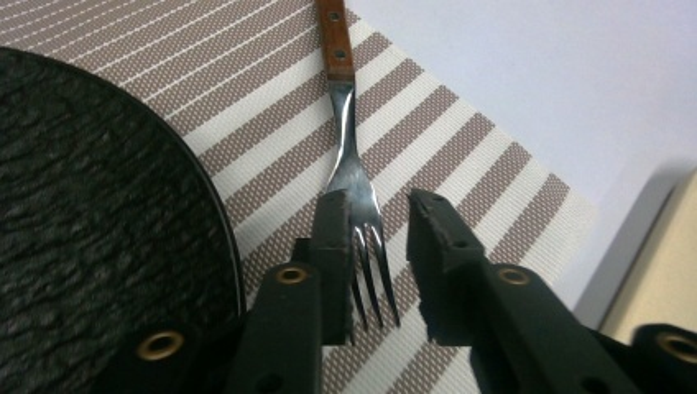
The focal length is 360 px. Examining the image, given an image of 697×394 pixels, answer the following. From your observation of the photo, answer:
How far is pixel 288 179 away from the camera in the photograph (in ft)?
0.484

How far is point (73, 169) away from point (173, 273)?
53 mm

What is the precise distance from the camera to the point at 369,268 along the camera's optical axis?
0.430 ft

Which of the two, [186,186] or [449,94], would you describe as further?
[449,94]

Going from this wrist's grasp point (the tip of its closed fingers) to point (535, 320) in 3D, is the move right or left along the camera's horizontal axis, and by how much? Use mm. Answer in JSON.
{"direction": "right", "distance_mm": 21}

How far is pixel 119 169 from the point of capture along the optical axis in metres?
0.120

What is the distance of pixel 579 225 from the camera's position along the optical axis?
0.524 ft

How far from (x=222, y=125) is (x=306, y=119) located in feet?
0.119

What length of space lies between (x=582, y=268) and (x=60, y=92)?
8.47 inches

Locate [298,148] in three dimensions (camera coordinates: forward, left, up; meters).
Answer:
(0.154, 0.022, 0.021)

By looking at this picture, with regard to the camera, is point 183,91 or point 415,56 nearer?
point 183,91

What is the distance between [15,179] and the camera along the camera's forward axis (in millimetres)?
119

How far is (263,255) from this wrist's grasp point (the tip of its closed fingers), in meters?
0.048

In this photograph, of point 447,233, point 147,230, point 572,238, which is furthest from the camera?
point 572,238

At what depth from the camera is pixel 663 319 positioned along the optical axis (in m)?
0.144

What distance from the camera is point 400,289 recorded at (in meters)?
0.135

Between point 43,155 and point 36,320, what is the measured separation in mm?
55

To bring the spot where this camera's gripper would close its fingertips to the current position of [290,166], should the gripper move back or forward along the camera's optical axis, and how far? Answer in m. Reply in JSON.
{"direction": "forward", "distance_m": 0.036}

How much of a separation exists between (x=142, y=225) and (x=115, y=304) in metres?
0.025

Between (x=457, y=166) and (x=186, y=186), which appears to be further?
(x=457, y=166)

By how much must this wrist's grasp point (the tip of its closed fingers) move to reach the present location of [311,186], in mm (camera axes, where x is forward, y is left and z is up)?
(34, 25, 12)

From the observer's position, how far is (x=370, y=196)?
0.147m

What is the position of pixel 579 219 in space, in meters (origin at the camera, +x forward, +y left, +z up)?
(0.161, -0.105, -0.010)

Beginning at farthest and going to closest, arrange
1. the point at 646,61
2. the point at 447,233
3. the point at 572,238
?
the point at 646,61 > the point at 572,238 > the point at 447,233

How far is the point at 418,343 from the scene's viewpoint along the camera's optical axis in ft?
0.423

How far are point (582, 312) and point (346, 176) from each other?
0.111 meters

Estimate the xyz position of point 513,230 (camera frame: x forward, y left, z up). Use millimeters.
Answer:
(154, -72, -14)
